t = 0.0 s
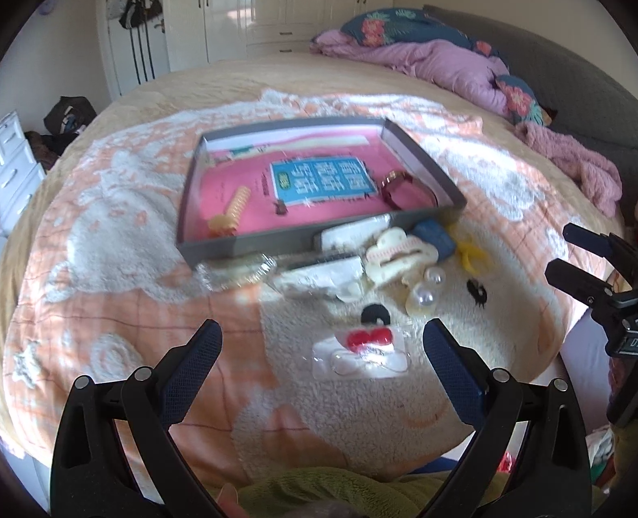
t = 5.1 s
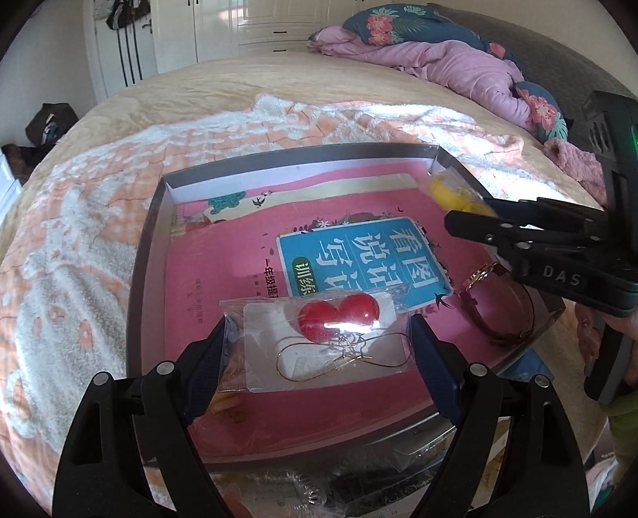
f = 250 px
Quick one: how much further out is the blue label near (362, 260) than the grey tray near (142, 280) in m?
0.049 meters

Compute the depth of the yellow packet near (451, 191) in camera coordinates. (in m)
0.164 meters

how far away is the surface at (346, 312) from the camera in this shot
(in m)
0.097 meters

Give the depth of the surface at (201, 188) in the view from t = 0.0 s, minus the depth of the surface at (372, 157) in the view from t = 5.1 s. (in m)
0.041 meters

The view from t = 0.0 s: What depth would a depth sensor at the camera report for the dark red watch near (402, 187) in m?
0.277 meters

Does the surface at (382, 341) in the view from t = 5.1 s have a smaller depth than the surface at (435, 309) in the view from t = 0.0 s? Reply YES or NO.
YES

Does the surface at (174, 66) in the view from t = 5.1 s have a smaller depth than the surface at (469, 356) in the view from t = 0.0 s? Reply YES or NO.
NO

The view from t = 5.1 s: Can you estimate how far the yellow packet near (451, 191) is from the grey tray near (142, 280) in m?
0.228 meters

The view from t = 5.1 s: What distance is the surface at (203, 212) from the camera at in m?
0.212 meters

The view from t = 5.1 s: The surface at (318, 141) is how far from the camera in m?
0.304 meters

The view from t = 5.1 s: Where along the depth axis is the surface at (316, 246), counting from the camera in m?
0.190 meters

